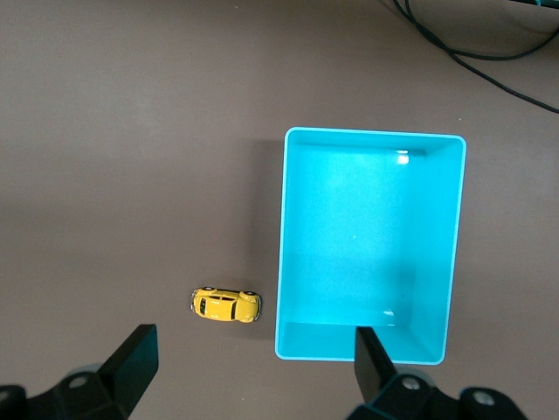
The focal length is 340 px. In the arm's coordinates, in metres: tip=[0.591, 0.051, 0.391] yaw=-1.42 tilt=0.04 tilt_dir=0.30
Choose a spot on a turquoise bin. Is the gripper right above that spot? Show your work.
Turquoise bin: pixel (371, 201)
Going straight down, the gripper lands at: (274, 230)
Gap right in the image: about 0.160 m
Gap up in the image: about 0.045 m
Image right, in the arm's axes = (cos(yaw), sin(yaw)) = (cos(-1.42), sin(-1.42)) = (0.150, -0.989)
Image up, in the arm's axes = (-sin(yaw), cos(yaw)) = (0.989, 0.150)
Move = gap right * image right + gap up * image up = 0.160 * (0.150, -0.989) + 0.045 * (0.989, 0.150) = (0.069, -0.151) m
New position = tip + move = (0.591, 0.051) + (0.069, -0.151) = (0.660, -0.100) m
Distance to move = sqrt(0.069^2 + (-0.151)^2) = 0.166 m
Lined up (within 0.02 m)? 0.166 >= 0.02, so no
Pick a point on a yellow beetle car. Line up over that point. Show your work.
Yellow beetle car: pixel (214, 304)
Going straight down, the gripper lands at: (274, 230)
Gap right in the image: about -0.098 m
Gap up in the image: about -0.113 m
Image right, in the arm's axes = (cos(yaw), sin(yaw)) = (cos(-1.42), sin(-1.42)) = (0.150, -0.989)
Image up, in the arm's axes = (-sin(yaw), cos(yaw)) = (0.989, 0.150)
Move = gap right * image right + gap up * image up = -0.098 * (0.150, -0.989) + (-0.113) * (0.989, 0.150) = (-0.126, 0.080) m
New position = tip + move = (0.591, 0.051) + (-0.126, 0.080) = (0.465, 0.131) m
Distance to move = sqrt((-0.126)^2 + 0.080^2) = 0.149 m
Lined up to begin with (within 0.02 m)? 0.149 >= 0.02, so no
